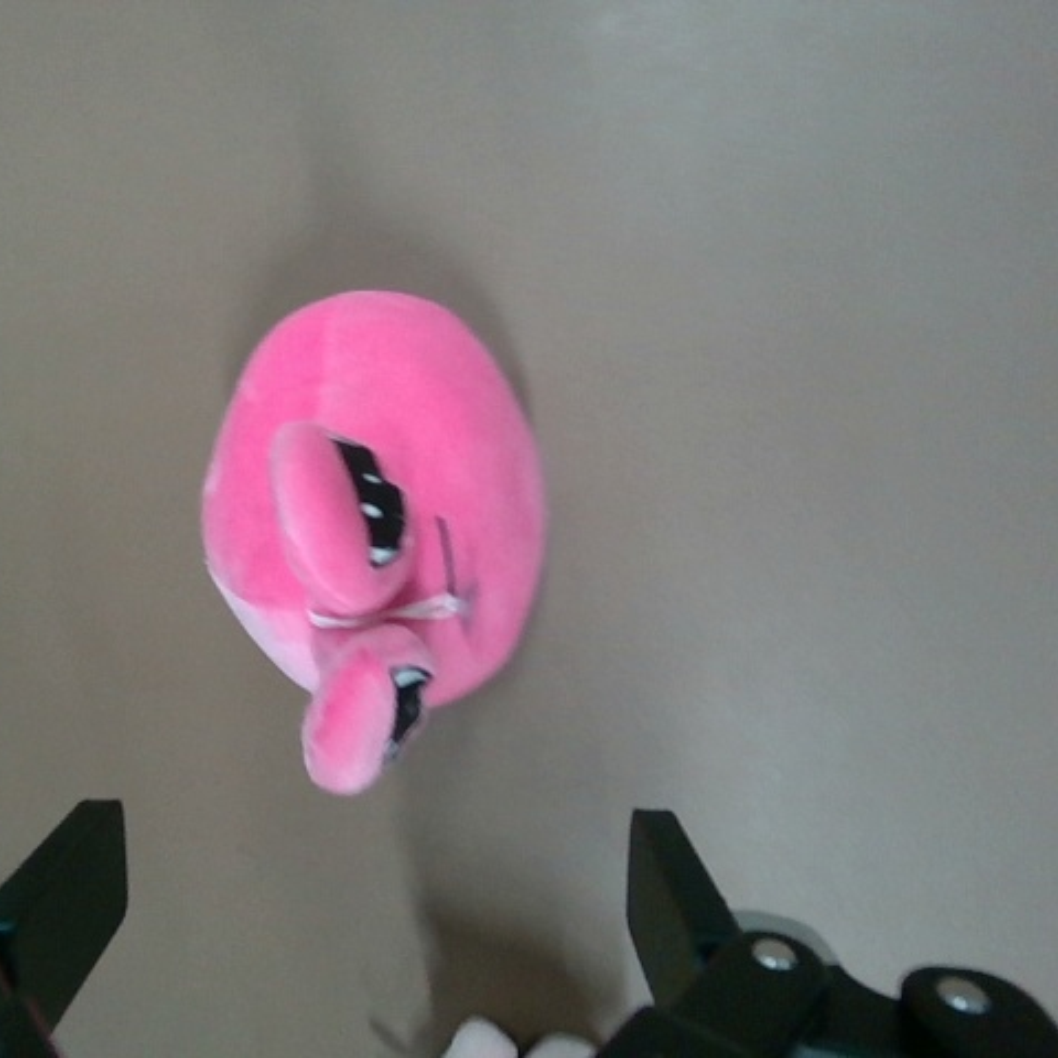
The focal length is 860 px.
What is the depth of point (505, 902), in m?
0.475
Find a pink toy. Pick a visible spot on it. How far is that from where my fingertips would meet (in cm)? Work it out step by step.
Where the fingertips would meet: pixel (377, 861), depth ≈ 16.4 cm
Pink toy: pixel (373, 516), depth ≈ 26.1 cm
Forward = object depth − fingertip depth = 26.1 − 16.4 = 9.7 cm
Right of the fingertips ≈ -0.7 cm
Down from the fingertips ≈ -6.9 cm
Distance = √(forward² + right² + down²) = √(9.7² + (-0.7)² + (-6.9)²) = 11.9 cm
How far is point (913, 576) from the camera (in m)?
0.381
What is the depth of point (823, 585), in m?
0.392
